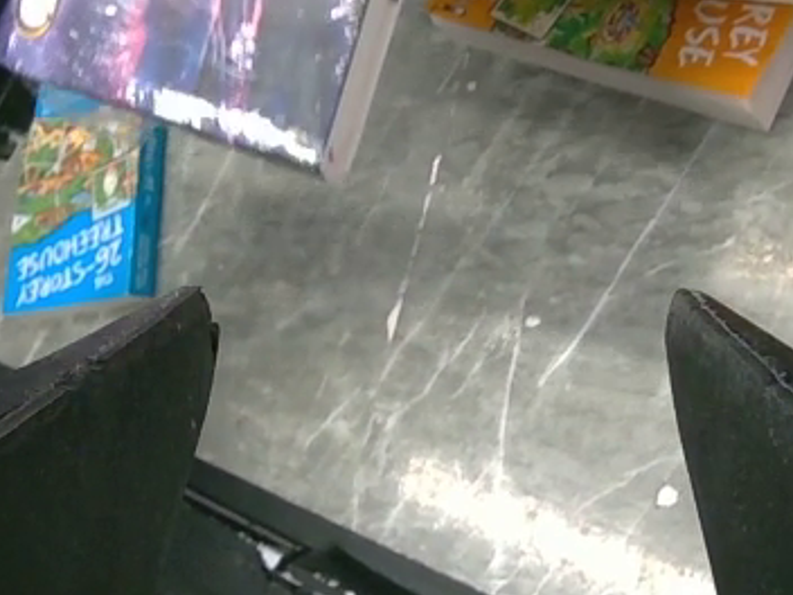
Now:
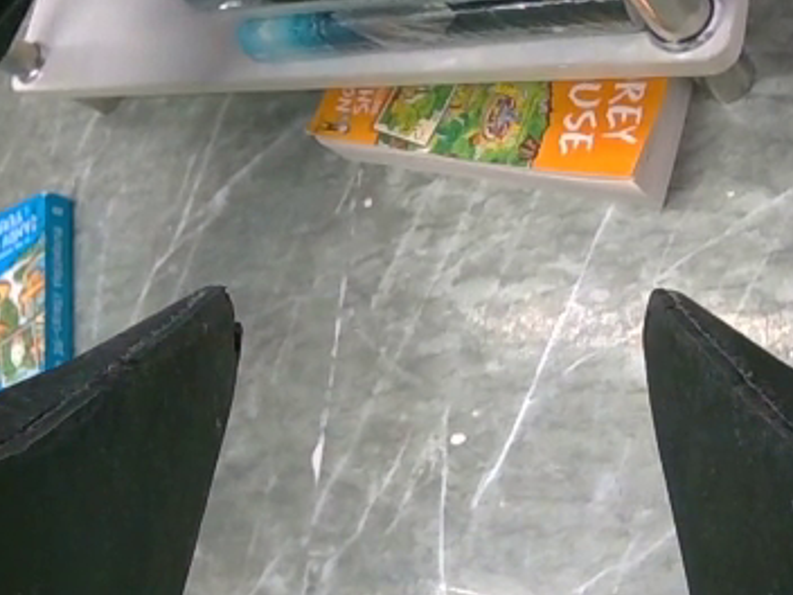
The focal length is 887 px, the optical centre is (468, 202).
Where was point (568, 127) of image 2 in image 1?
[689, 41]
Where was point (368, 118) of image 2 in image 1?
[486, 4]
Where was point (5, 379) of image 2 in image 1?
[95, 208]
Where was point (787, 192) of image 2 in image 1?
out of view
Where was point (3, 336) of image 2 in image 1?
[97, 165]
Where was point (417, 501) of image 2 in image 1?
[486, 373]
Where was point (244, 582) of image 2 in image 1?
[309, 422]
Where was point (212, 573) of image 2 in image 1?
[280, 409]
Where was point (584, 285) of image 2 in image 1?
[678, 195]
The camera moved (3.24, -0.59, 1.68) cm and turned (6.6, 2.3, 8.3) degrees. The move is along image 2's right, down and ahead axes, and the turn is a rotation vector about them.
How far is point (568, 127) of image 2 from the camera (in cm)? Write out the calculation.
Same point in image 1: (689, 41)
Lens distortion: small
Without the rotation = (689, 41) rotated by (-6.6, -2.3, -8.3) degrees = (631, 119)
Parallax in x = 631 − 568 = 63 px
Pixels from centre = 631 − 468 = 163 px
Depth = (focal length × move right − pixels from centre × move ahead) ÷ parallax = (887 × 3.24 − 163 × 1.68) ÷ 63 = (2873.88 − 273.84) ÷ 63 = 2600.04 ÷ 63 = 41.3 cm
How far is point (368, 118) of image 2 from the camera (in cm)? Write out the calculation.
Same point in image 1: (486, 4)
Lens distortion: small
Without the rotation = (486, 4) rotated by (-6.6, -2.3, -8.3) degrees = (430, 111)
Parallax in x = 430 − 368 = 62 px
Pixels from centre = 430 − 468 = -38 px
Depth = (focal length × move right − pixels from centre × move ahead) ÷ parallax = (887 × 3.24 − (-38) × 1.68) ÷ 62 = (2873.88 − (-63.84)) ÷ 62 = 2937.72 ÷ 62 = 47.4 cm
